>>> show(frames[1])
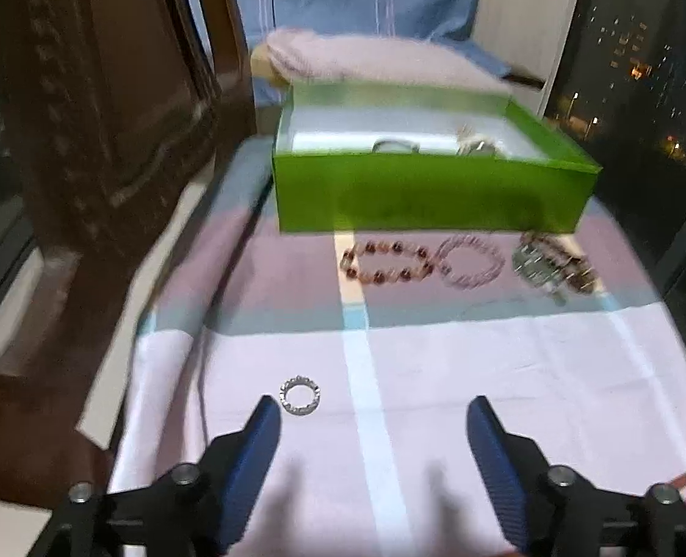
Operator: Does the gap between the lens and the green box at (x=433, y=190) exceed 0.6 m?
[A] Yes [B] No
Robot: [B]
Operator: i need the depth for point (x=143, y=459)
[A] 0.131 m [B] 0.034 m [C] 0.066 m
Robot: [A]
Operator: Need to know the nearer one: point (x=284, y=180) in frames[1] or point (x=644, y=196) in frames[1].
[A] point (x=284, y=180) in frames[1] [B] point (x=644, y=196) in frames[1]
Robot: [A]
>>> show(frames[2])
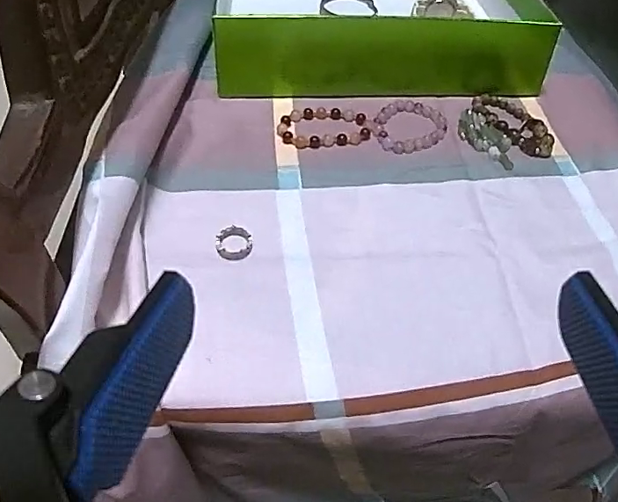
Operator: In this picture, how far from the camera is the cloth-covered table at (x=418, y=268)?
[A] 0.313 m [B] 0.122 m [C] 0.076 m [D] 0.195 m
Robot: [A]
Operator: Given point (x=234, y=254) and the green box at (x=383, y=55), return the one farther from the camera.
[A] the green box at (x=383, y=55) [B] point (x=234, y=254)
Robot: [A]
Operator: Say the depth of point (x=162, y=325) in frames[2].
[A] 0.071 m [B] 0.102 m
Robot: [B]
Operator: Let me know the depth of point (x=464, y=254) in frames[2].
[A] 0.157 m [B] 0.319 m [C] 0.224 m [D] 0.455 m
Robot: [B]
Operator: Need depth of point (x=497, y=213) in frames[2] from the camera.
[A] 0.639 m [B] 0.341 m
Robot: [B]
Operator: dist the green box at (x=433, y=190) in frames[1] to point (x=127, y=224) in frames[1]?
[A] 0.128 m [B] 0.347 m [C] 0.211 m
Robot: [C]
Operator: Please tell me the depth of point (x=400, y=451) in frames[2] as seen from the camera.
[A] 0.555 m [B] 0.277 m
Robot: [B]
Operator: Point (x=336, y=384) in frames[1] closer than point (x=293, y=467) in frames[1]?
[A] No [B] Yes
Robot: [A]
